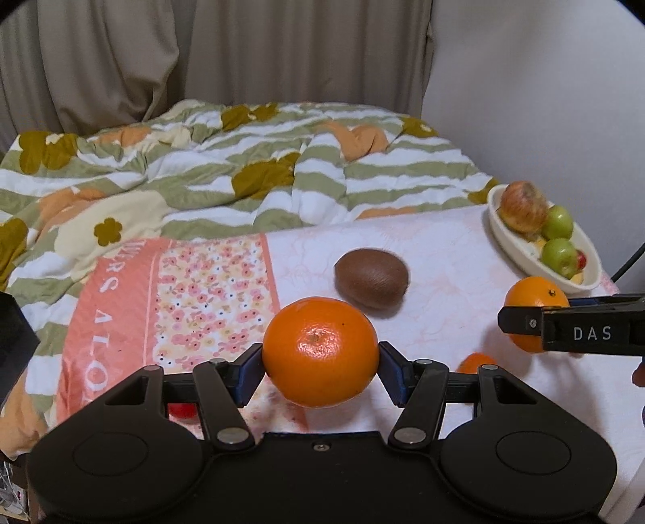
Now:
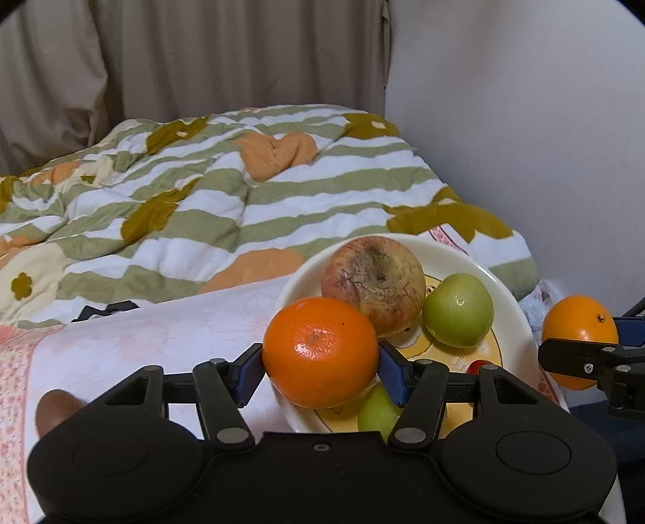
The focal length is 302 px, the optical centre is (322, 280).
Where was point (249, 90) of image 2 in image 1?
[305, 87]
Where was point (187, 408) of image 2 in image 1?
[457, 264]
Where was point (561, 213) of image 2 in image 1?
[575, 202]
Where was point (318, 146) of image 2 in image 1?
[388, 139]
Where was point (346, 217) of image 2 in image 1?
[438, 191]
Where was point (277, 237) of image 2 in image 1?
[385, 202]
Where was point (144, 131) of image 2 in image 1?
[213, 110]
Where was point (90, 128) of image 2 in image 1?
[151, 102]
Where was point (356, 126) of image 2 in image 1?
[408, 127]
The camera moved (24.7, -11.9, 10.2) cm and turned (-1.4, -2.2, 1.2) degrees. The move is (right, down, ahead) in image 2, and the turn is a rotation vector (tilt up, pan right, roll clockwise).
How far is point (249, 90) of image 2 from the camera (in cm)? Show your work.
In image 1: (305, 87)
Lens distortion: too large to triangulate
Depth ≈ 103.4 cm
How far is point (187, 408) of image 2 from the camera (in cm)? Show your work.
In image 1: (457, 264)
Lens distortion: too large to triangulate
Depth ≈ 18.5 cm
